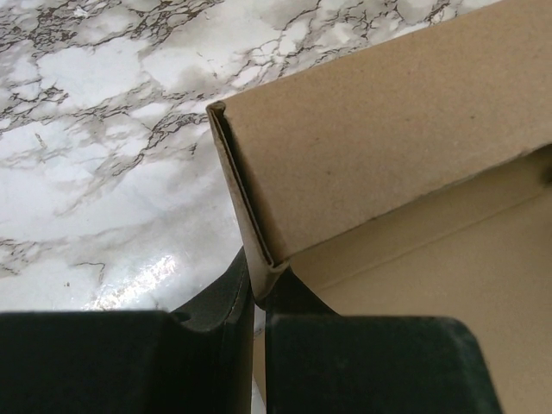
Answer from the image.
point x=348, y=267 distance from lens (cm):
19.0
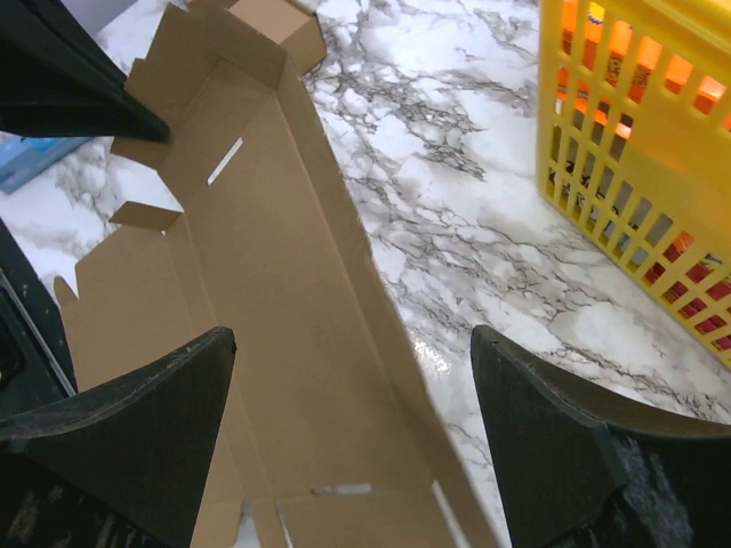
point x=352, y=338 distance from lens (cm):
21.1
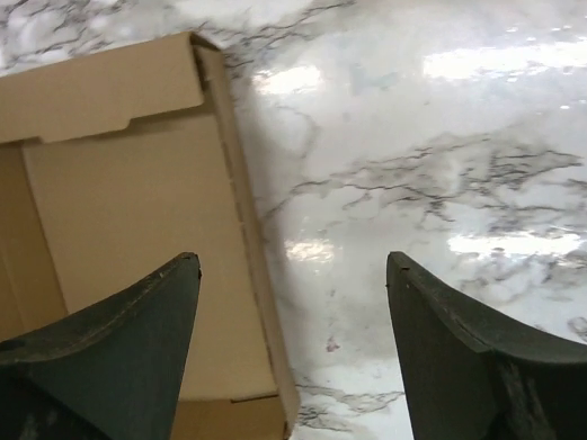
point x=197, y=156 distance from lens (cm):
23.6
